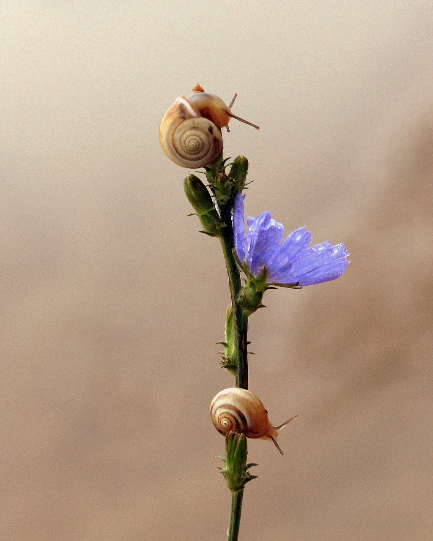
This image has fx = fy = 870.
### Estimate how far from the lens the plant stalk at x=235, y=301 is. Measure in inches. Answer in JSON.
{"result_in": 7.6}

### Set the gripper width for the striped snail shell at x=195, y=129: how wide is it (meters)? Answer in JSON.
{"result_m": 0.014}

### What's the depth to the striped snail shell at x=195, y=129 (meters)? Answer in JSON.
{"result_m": 0.184}

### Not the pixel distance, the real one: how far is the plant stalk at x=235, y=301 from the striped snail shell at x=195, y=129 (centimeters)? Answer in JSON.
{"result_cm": 3.9}

